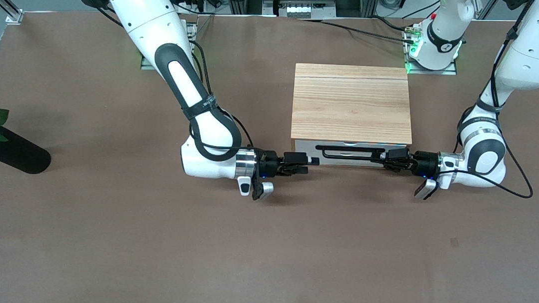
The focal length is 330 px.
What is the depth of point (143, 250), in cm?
104.1
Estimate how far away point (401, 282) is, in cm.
101.0
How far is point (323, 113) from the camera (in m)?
0.958
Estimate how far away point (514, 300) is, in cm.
99.1
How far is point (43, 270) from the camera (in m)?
1.016
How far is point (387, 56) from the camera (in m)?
1.282
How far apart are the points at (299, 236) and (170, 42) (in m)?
0.666
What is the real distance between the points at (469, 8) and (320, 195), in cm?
75.2
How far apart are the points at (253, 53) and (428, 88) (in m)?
0.686
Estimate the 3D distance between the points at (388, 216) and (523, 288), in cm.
45.1
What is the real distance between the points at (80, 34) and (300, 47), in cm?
88.7
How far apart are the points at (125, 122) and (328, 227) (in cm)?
82.9
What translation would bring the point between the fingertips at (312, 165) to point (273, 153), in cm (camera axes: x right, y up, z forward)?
-10.7, 2.9, -6.4
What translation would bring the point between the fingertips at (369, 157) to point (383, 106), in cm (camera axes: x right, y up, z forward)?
3.9, 15.1, -0.4
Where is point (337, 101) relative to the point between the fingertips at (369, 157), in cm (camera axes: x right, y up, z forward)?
-9.5, 16.5, 0.1
